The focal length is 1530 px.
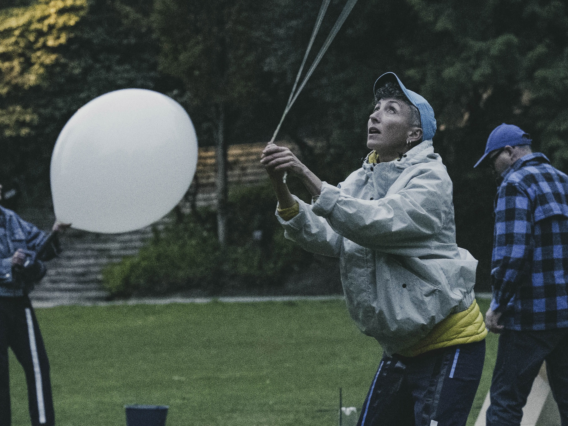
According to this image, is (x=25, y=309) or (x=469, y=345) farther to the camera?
(x=25, y=309)

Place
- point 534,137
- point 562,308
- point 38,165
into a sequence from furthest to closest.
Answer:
point 38,165, point 534,137, point 562,308

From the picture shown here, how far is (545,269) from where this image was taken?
7.41 m

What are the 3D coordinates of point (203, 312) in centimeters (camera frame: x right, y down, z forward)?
(-136, 167, 2577)

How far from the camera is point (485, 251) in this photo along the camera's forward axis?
3124cm

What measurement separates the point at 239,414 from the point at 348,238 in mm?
6844

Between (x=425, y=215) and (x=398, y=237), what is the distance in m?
0.13

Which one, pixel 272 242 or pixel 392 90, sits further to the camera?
pixel 272 242

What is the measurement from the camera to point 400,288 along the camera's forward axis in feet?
17.2

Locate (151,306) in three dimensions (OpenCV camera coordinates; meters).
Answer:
(-2.42, 1.71, 27.97)

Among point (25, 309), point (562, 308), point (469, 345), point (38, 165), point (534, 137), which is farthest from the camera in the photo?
point (38, 165)

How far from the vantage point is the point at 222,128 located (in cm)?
3484

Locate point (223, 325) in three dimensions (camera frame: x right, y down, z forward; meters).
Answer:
(-0.89, 1.66, 22.51)

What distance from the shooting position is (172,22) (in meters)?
33.1

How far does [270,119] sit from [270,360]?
74.9 feet

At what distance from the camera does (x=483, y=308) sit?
23.2m

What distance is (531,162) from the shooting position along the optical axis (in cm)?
771

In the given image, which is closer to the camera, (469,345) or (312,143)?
(469,345)

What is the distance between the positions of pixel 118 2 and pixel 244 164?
5.61 m

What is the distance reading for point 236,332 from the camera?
21012mm

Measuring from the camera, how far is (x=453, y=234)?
5.52 meters

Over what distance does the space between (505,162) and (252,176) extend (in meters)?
32.6

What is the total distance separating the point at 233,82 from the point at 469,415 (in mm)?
23032
